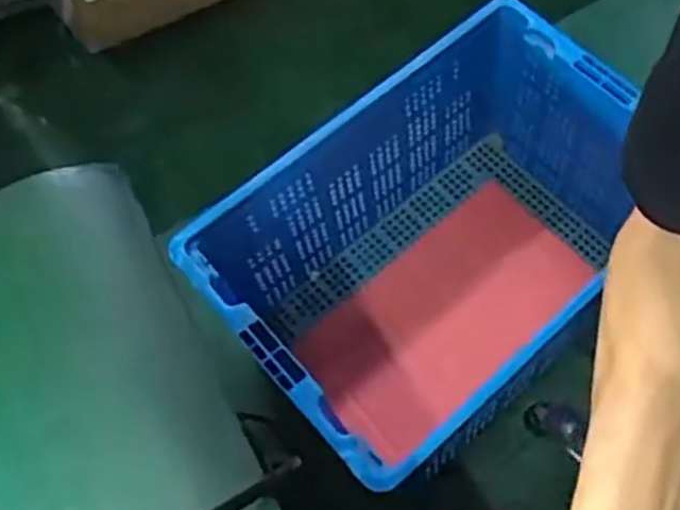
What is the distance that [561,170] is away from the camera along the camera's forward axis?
116.6 centimetres

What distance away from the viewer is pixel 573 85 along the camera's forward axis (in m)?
1.030

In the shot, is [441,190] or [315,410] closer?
[315,410]

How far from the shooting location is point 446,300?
127.4 cm

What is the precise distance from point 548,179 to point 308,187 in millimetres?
407

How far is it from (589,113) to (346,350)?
522 mm

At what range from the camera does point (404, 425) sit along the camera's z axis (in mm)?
1170

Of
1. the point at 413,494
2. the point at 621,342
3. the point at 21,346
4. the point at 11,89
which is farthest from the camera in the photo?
the point at 11,89

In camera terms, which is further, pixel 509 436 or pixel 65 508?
pixel 509 436

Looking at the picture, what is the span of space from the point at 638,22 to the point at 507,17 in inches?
21.29

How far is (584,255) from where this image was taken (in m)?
1.222

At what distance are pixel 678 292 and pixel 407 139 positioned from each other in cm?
79.9

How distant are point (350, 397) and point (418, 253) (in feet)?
0.828

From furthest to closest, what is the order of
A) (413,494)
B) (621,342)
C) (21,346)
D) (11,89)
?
(11,89) → (413,494) → (21,346) → (621,342)

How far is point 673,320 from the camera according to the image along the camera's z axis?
1.166 ft

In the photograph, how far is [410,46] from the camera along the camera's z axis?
1.975 meters

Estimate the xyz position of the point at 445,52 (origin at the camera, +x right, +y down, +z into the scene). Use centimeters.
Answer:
(14.4, -27.6, 103.8)

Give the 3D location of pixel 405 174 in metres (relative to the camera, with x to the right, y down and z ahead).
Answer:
(0.103, -0.125, 1.196)

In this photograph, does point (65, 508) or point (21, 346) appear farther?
point (21, 346)

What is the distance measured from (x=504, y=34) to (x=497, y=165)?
0.300 metres

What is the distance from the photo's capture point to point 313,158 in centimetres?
101.3

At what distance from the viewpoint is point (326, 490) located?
997 mm

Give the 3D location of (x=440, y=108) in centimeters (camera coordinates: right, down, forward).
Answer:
(15.1, -21.9, 114.2)
